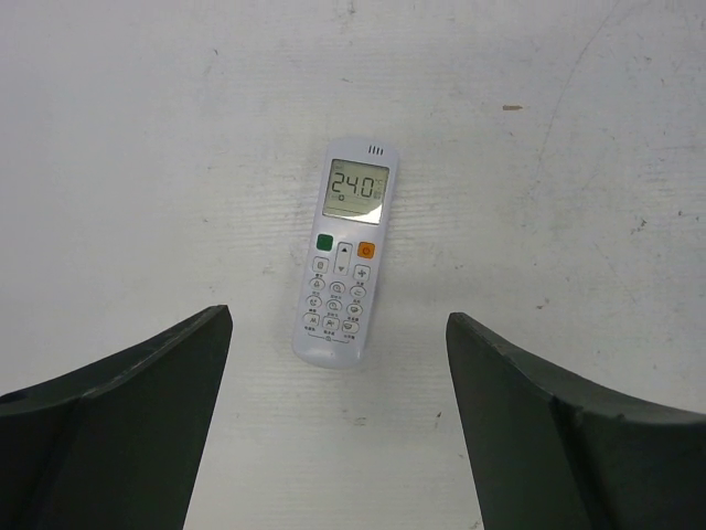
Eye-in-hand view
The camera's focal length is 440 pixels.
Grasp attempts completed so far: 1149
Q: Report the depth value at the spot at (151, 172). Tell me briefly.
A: Around 300 millimeters.
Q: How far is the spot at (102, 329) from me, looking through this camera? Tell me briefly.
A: 305 millimeters, roughly.
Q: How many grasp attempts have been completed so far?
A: 1149 grasp attempts
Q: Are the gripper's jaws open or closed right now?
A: Open
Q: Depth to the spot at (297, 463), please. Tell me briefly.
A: 299 millimeters from the camera.
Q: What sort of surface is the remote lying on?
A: A scuffed, whitish flat surface
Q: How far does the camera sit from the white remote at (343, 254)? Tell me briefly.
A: 269 millimeters from the camera.
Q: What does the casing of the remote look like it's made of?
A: It seems to be made of white plastic.
